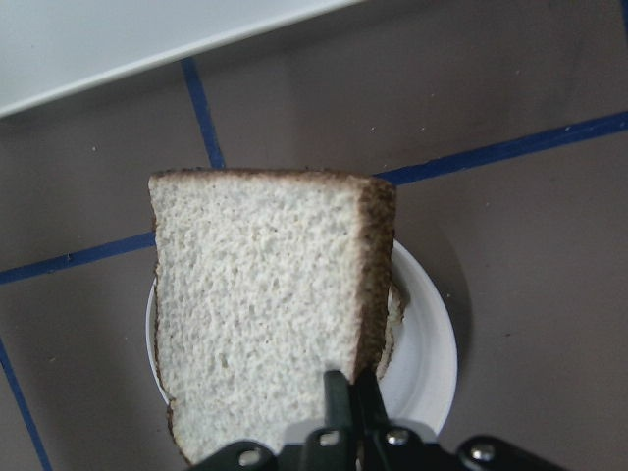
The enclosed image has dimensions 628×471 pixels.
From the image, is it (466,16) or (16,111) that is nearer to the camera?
(466,16)

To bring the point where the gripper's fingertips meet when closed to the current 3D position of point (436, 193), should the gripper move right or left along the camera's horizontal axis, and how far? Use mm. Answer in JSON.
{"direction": "right", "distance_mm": 57}

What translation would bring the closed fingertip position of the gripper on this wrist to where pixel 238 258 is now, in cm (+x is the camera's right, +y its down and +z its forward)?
(-4.0, -5.1, 0.5)

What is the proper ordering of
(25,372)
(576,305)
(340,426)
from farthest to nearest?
(25,372), (576,305), (340,426)

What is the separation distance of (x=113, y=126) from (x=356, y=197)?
23.0 centimetres

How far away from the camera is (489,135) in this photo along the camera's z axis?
0.253 m

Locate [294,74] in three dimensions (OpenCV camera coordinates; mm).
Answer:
(-15, -95, 271)

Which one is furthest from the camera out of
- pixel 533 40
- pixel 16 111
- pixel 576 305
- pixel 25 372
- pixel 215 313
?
pixel 25 372

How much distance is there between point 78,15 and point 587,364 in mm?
386

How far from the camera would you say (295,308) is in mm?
158

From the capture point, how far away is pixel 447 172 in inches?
10.34

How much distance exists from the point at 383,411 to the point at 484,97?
0.189m

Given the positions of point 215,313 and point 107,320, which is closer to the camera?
point 215,313

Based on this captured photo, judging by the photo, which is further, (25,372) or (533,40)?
(25,372)

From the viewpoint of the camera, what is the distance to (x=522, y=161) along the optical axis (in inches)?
9.93

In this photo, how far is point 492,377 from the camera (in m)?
0.282

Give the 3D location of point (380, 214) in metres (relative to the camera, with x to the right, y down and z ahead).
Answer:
(0.020, -0.006, 0.149)

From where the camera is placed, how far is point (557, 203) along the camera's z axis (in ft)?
0.828

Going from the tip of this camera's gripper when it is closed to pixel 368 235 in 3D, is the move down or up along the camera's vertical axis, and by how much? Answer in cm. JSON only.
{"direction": "up", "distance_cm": 5.9}

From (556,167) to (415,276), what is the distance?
9.7 cm

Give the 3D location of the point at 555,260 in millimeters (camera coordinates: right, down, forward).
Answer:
(135, 16, 259)

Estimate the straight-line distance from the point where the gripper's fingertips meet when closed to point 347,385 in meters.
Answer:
0.016

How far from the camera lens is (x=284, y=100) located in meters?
0.276

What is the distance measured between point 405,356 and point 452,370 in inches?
1.32

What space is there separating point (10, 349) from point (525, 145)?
0.415 m

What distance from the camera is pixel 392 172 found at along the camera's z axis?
27.0 centimetres

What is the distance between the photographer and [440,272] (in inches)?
10.86
